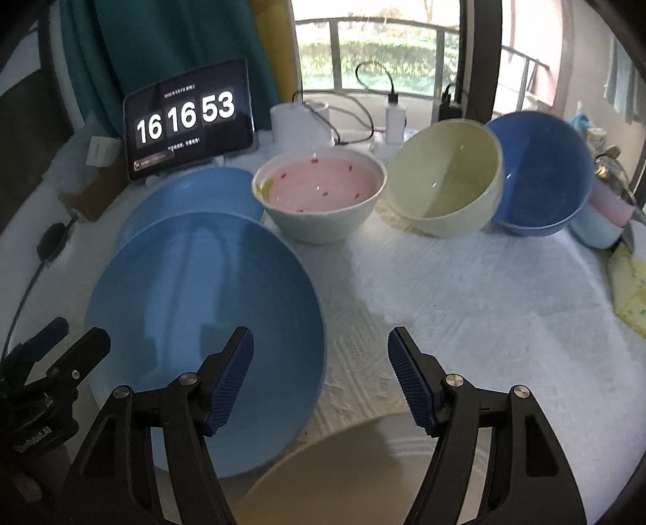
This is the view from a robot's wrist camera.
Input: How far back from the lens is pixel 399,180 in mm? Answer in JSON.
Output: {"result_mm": 232}
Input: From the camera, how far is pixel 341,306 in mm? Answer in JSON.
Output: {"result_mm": 189}
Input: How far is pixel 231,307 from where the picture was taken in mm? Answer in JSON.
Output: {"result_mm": 178}
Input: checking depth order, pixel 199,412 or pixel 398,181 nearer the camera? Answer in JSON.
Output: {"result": "pixel 199,412"}
